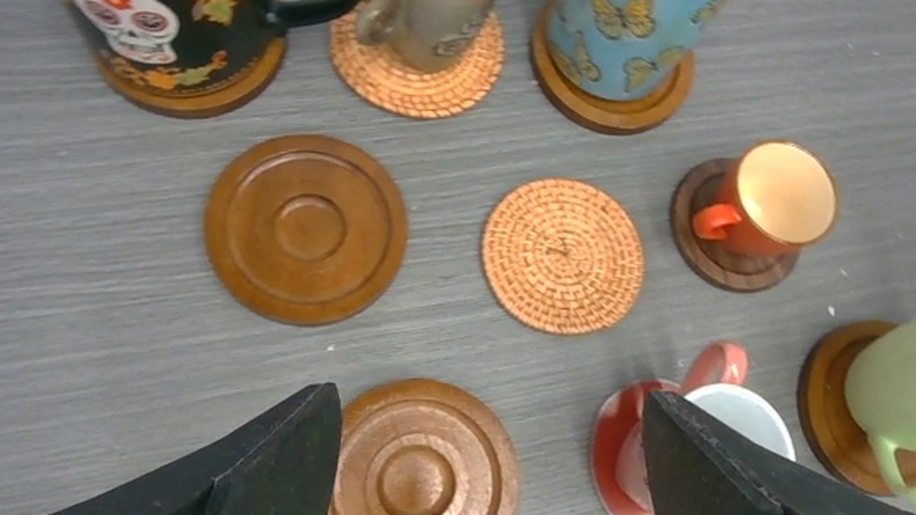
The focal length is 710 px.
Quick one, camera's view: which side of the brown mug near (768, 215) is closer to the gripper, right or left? Left.
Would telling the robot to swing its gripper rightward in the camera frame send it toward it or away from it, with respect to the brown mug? Toward it.
